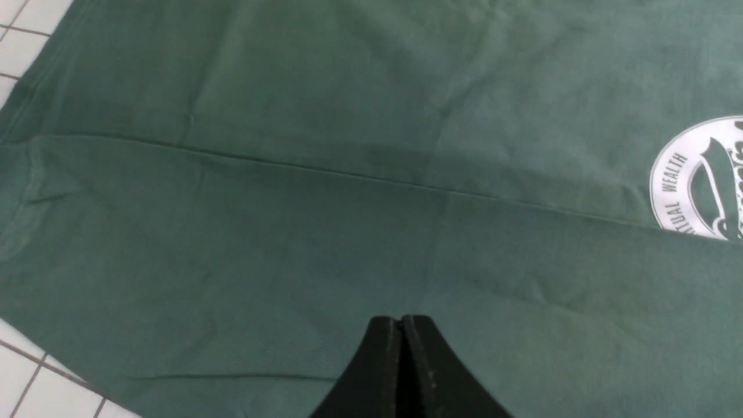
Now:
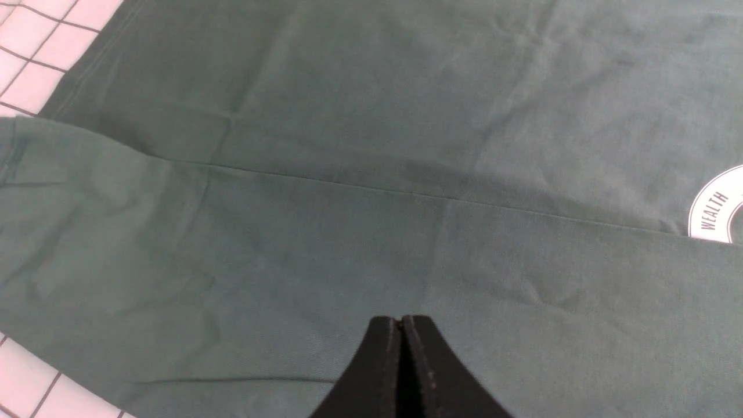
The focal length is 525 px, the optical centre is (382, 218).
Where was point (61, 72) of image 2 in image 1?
[14, 79]
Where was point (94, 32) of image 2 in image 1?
[45, 37]
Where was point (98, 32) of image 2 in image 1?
[49, 36]
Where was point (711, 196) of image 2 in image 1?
[671, 158]
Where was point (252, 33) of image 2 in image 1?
[205, 26]
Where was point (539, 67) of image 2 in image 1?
[495, 40]
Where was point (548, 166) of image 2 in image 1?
[508, 139]
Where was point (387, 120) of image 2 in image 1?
[347, 105]
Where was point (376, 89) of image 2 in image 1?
[334, 74]
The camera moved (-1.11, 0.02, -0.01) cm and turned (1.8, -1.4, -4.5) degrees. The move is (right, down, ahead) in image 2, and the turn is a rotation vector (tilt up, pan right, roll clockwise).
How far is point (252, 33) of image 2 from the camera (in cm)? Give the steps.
Same point in image 1: (205, 26)
Lens distortion: small
With the camera's turn undone = (205, 26) rotated by (-1.8, 1.4, 4.5) degrees = (236, 33)
Shift in x = 236 - 252 = -16 px
Pixels from centre = 236 - 382 = -146 px
Depth = (focal length * move right - pixels from centre * move ahead) / shift = (525 * (-1.11) - (-146) * (-0.01)) / (-16) = (-582.75 - 1.46) / (-16) = -584.21 / (-16) = 36.5 cm
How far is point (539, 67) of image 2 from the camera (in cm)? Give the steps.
Same point in image 1: (495, 40)
Lens distortion: small
With the camera's turn undone = (495, 40) rotated by (-1.8, 1.4, 4.5) degrees = (520, 67)
Shift in x = 520 - 539 = -19 px
Pixels from centre = 520 - 382 = 138 px
Depth = (focal length * move right - pixels from centre * move ahead) / shift = (525 * (-1.11) - 138 * (-0.01)) / (-19) = (-582.75 - (-1.38)) / (-19) = -581.37 / (-19) = 30.6 cm
